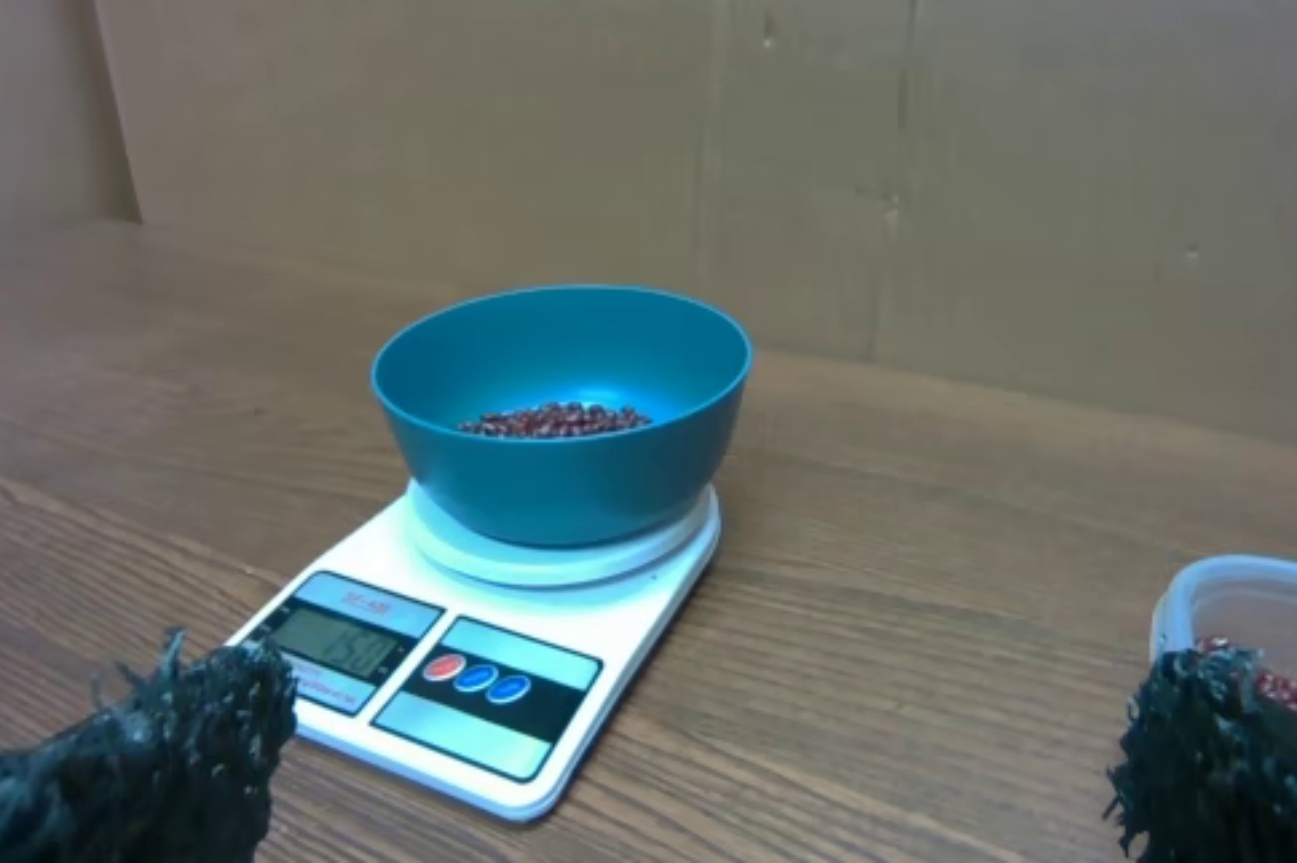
1. Give me the width of the teal bowl, please. Measure in cm. Number only.
13.8
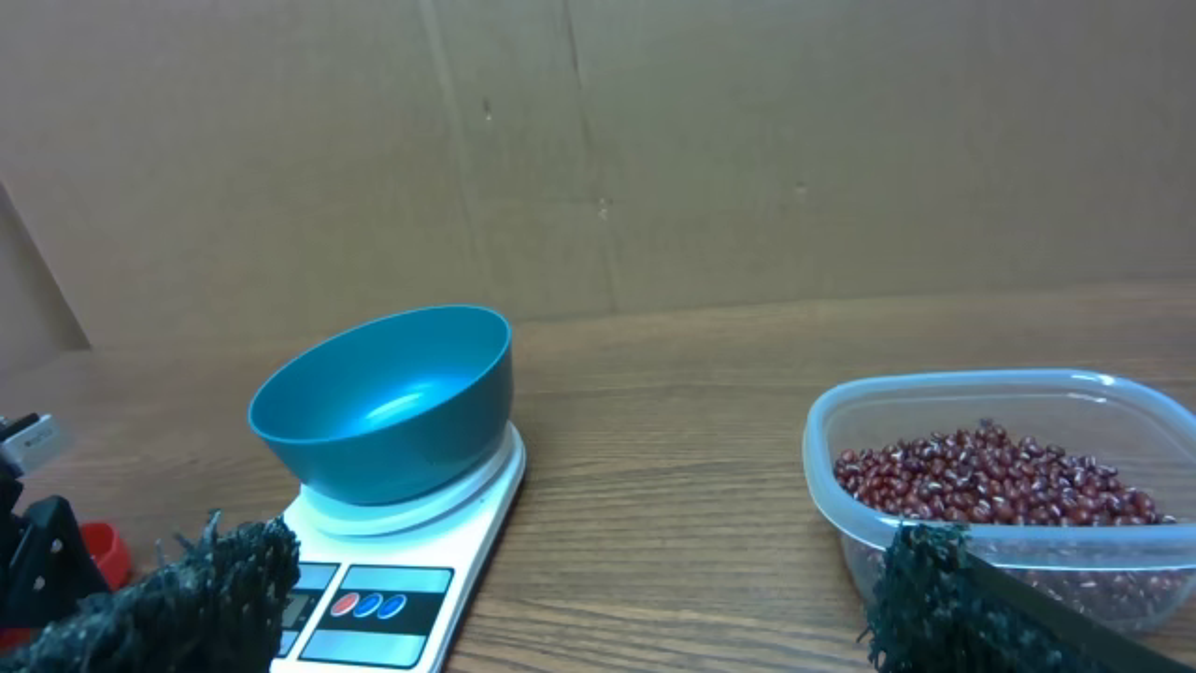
2. Give me the width of the bowl at (425, 419), please. Measure in cm. Number only.
14.0
